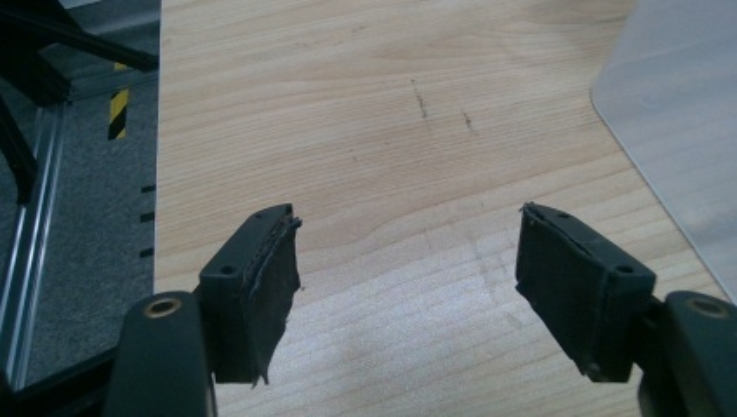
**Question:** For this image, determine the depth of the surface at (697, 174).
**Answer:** 0.154 m, roughly.

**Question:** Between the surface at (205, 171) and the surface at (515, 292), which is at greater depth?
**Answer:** The surface at (205, 171).

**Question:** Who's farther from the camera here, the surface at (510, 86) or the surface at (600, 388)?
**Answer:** The surface at (510, 86) is further away.

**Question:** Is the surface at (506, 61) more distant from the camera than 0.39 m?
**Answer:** No.

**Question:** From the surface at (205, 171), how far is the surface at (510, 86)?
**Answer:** Estimated: 0.174 m.

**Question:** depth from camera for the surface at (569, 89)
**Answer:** The surface at (569, 89) sits about 0.205 m away.

